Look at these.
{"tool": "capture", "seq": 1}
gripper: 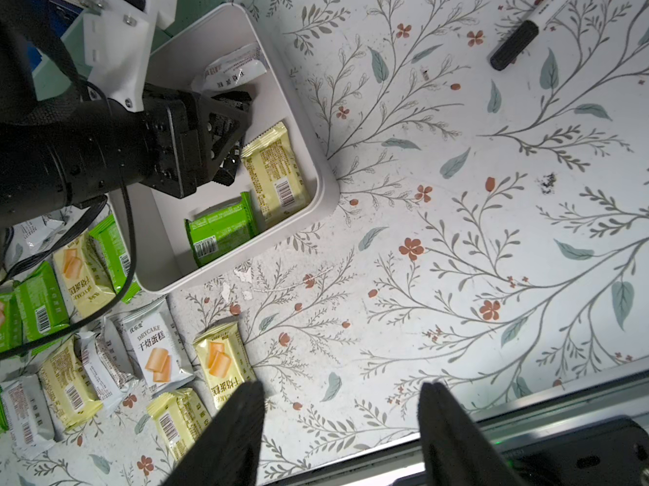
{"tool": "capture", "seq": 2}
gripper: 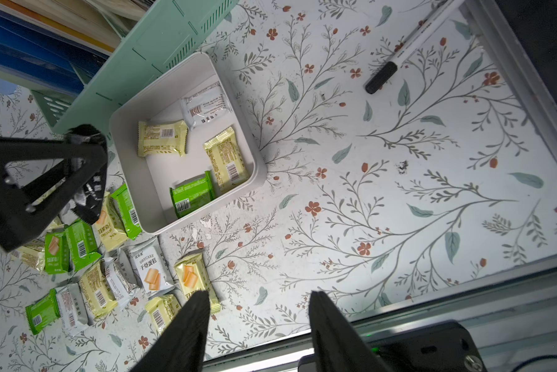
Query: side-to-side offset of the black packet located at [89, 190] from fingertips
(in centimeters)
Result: 15.7 cm to the left.
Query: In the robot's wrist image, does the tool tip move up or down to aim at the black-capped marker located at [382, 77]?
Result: Up.
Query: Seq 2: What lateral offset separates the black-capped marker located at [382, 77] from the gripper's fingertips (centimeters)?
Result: 15.1 cm to the right.
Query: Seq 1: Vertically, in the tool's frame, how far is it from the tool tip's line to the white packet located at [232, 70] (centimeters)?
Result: 6.2 cm up.
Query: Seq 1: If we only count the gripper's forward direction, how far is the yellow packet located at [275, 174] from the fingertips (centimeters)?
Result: 22.4 cm.
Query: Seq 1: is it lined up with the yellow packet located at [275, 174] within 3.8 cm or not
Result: No.
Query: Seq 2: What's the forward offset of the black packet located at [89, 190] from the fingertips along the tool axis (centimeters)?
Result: 10.2 cm.
